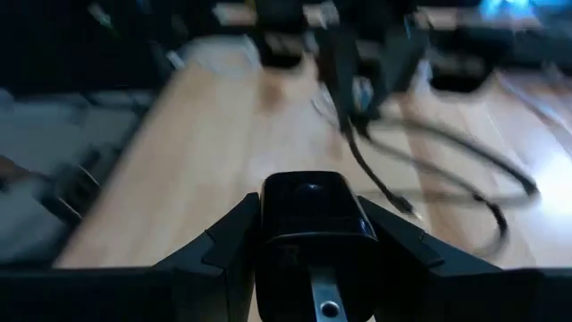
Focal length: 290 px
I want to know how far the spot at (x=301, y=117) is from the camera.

about 451 millimetres

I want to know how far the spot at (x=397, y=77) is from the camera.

about 204 millimetres

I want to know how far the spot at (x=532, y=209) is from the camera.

about 327 millimetres

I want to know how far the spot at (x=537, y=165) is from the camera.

about 371 millimetres

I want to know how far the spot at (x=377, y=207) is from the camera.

about 93 millimetres

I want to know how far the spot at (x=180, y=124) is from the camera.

about 448 millimetres

